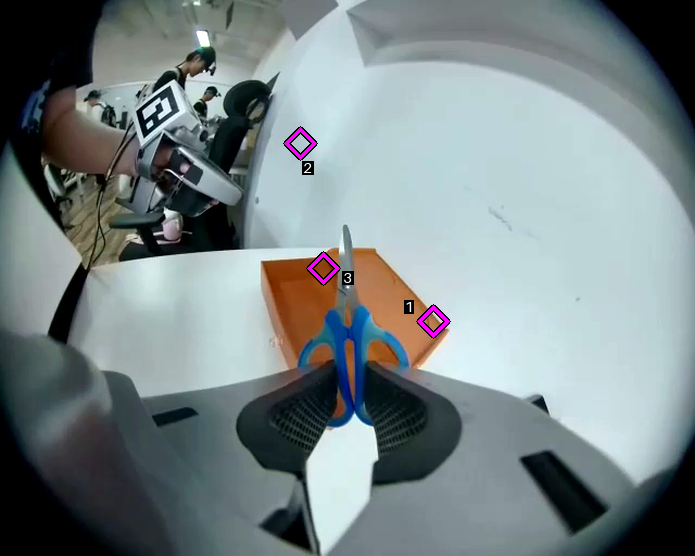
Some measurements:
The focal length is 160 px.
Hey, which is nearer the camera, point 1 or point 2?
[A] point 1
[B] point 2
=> A
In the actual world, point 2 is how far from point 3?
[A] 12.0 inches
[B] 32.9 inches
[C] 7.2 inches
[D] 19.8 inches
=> D
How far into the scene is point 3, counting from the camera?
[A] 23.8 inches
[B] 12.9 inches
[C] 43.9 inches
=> B
